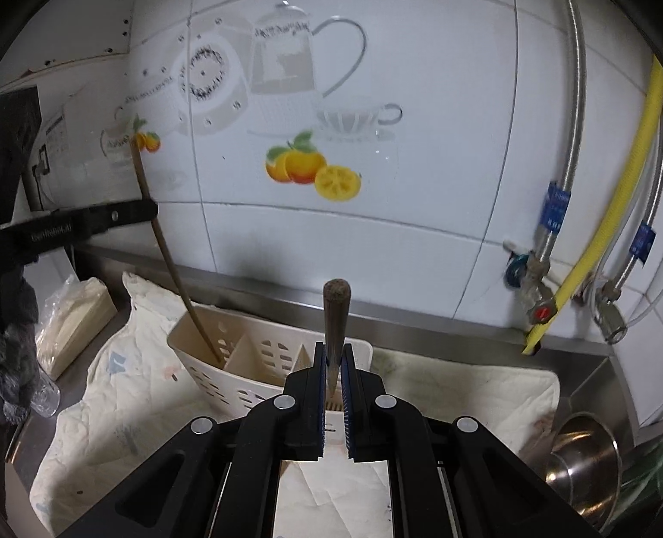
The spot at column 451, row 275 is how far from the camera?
The depth of the spot at column 451, row 275 is 27.2cm.
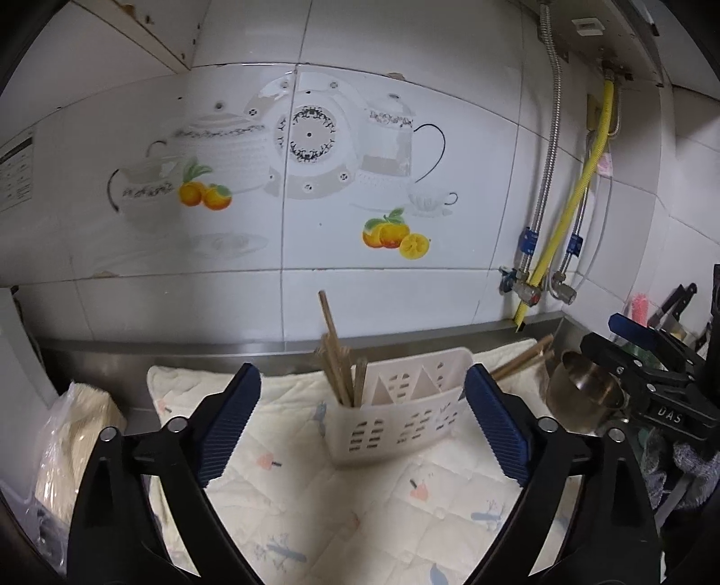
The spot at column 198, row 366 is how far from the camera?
The depth of the spot at column 198, row 366 is 32.0cm.
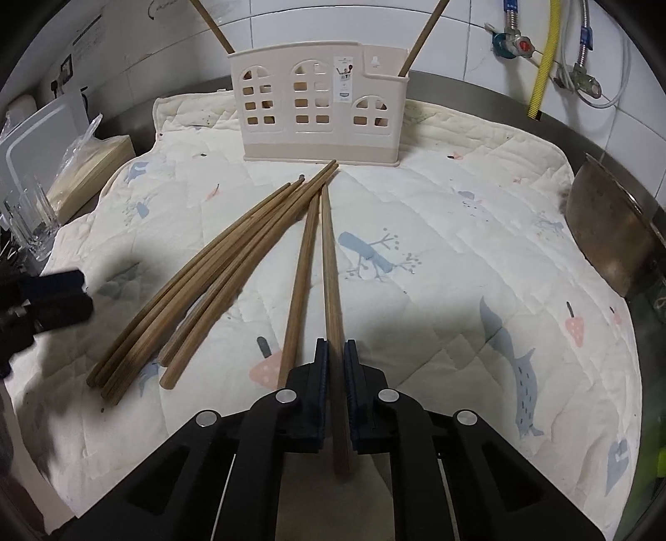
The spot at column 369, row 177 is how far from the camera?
The depth of the spot at column 369, row 177 is 24.6cm.
